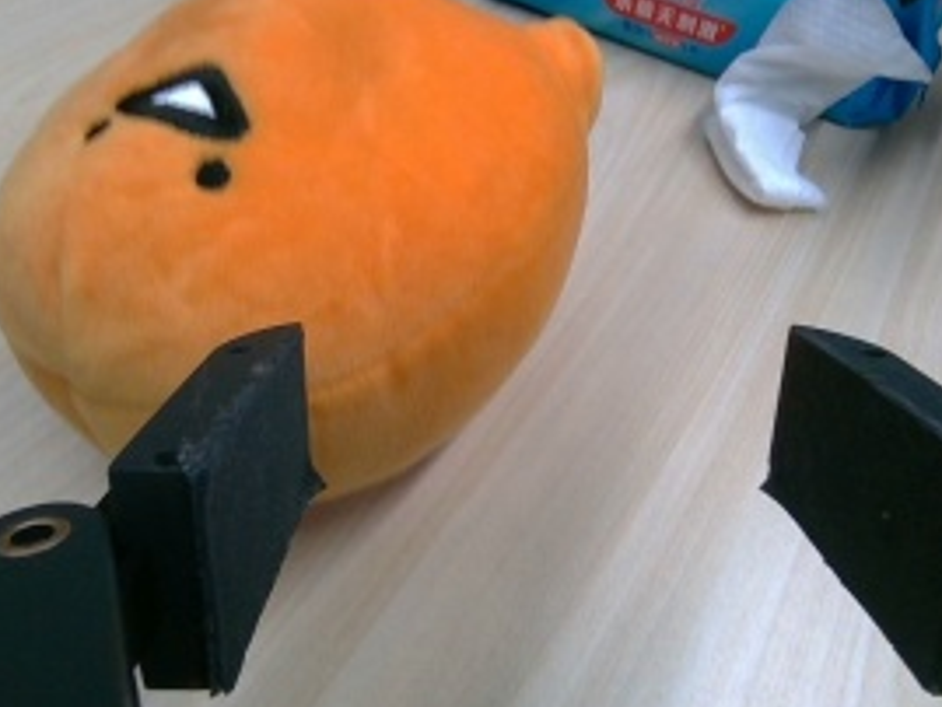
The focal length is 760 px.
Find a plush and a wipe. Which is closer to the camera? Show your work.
Plush: at (309, 162), depth ~ 13.5 cm
Wipe: at (835, 43), depth ~ 26.4 cm
Compare the depths: 13.5 < 26.4
Answer: plush
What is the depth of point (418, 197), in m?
0.14
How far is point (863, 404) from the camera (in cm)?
8.5
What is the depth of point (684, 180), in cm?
29.7
